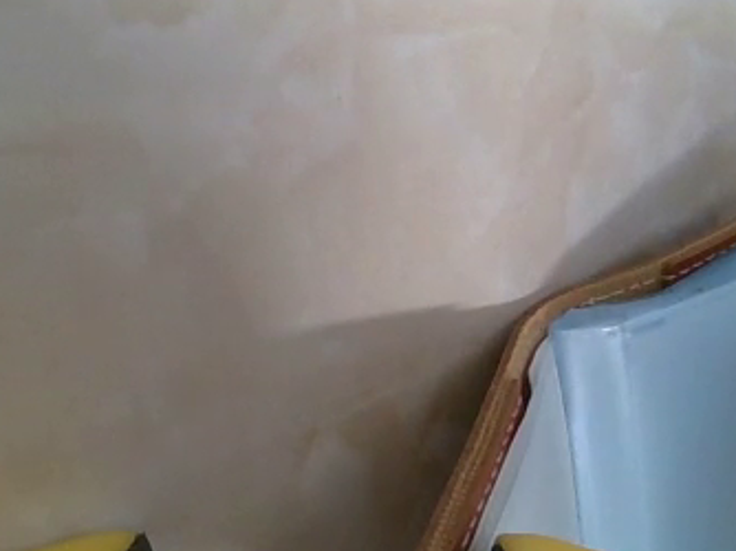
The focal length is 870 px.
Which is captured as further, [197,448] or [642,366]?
[642,366]

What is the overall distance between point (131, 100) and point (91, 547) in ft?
0.144

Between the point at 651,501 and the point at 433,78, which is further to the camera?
the point at 651,501

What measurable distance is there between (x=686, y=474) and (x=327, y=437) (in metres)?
0.068

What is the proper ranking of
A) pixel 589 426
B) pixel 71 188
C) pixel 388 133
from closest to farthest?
1. pixel 71 188
2. pixel 388 133
3. pixel 589 426

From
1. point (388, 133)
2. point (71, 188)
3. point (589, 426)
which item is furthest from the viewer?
point (589, 426)

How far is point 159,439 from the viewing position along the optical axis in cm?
9.3

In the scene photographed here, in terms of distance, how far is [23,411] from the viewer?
82 millimetres

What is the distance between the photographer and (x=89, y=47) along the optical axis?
0.079m

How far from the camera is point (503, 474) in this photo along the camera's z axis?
0.346ft

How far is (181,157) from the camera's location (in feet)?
0.288

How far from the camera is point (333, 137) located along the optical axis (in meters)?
0.101

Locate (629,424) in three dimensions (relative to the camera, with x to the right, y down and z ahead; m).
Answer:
(0.040, 0.023, 0.136)

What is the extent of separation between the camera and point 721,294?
0.140m

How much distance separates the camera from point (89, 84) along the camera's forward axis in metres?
0.080

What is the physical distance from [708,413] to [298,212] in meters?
0.082

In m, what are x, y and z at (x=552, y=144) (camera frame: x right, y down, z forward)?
(0.027, -0.019, 0.130)

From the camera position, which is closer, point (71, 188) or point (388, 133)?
point (71, 188)

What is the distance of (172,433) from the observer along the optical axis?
0.308 feet

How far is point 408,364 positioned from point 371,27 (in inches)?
1.75

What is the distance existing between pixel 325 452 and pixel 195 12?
0.056 m

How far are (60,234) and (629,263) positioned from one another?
0.333 ft

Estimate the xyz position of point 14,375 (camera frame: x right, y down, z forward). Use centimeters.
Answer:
(-3.4, 1.0, 8.0)
